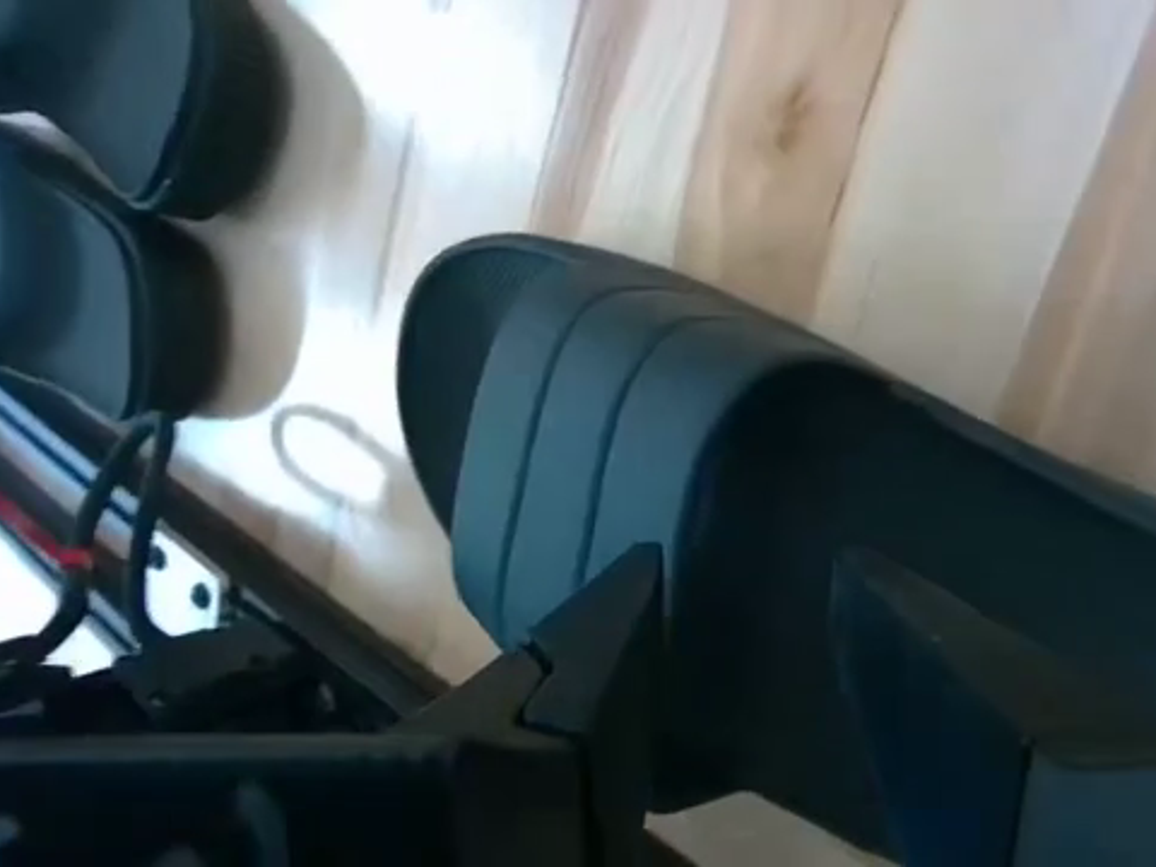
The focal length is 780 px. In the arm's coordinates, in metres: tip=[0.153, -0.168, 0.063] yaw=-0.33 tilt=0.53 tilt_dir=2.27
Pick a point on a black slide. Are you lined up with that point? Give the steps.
Black slide: at (59, 287)
Where the gripper would land: (853, 512)
Offset right in the picture ≈ -0.305 m
Offset up in the picture ≈ 0.063 m
Picture right, in the arm's axes = (cos(yaw), sin(yaw)) = (cos(-0.33), sin(-0.33)) = (0.946, -0.324)
Picture up, in the arm's axes = (-sin(yaw), cos(yaw)) = (0.324, 0.946)
Move = offset right × picture right + offset up × picture up = -0.305 × (0.946, -0.324) + 0.063 × (0.324, 0.946) = (-0.268, 0.158) m
Goal = tip + move = (0.153, -0.168) + (-0.268, 0.158) = (-0.115, -0.010) m
Distance to move = √((-0.268)² + 0.158²) = 0.311 m
Lined up (within 0.02 m)? 0.311 ≥ 0.02, so no
